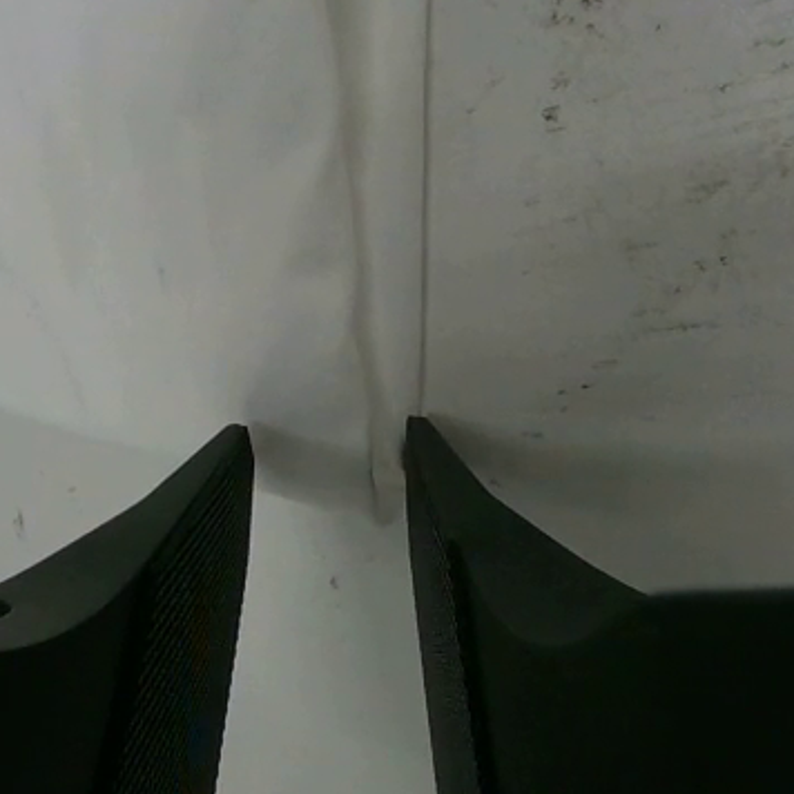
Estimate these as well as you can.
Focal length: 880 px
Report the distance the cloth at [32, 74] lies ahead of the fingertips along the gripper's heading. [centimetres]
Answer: 8.1cm
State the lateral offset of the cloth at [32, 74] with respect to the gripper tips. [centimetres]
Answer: 6.4cm to the left
